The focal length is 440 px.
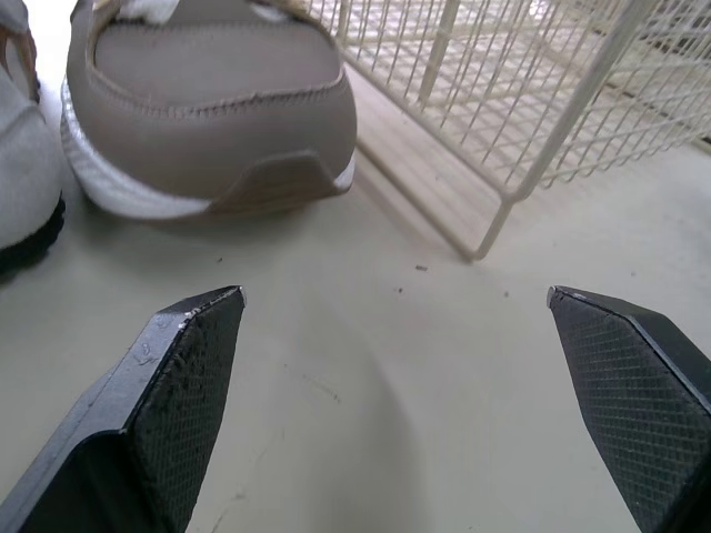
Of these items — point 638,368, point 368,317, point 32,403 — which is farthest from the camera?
point 368,317

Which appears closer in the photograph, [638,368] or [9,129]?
[638,368]

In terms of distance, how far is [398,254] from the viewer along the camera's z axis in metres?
0.16

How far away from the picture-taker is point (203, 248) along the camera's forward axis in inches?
5.52

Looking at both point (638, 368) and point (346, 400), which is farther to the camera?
point (346, 400)

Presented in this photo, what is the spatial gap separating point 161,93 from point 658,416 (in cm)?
13.8

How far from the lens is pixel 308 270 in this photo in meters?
0.15

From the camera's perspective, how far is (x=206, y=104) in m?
0.12

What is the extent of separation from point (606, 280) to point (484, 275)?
2.02 inches

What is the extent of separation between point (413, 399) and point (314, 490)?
0.04 m

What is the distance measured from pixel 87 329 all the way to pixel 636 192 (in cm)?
24.4

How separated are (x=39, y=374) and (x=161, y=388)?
0.229 ft

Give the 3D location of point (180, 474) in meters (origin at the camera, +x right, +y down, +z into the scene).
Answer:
(-0.028, 0.032, 0.066)

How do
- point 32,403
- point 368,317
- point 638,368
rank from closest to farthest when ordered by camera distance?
point 638,368, point 32,403, point 368,317

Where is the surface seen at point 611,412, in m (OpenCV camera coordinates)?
(0.043, 0.026, 0.075)

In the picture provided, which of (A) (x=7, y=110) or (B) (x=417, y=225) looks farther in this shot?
(B) (x=417, y=225)

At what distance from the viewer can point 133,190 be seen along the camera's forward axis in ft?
0.45

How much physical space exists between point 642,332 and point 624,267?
129 millimetres

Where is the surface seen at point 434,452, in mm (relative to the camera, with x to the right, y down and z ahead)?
(19, 50, 116)

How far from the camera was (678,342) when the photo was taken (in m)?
0.07

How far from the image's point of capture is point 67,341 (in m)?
0.12

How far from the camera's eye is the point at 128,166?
0.13 metres

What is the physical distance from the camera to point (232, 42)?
5.62 inches
